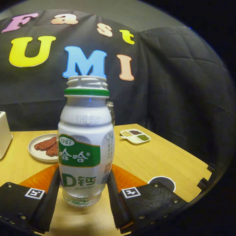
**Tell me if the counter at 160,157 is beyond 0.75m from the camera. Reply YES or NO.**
NO

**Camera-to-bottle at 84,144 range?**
0.074m or so.

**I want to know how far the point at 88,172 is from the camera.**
It's about 0.081m away.

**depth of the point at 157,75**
Depth: 1.014m.

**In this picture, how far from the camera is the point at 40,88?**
Somewhere near 0.497m.

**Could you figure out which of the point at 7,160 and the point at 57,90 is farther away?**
That would be the point at 57,90.

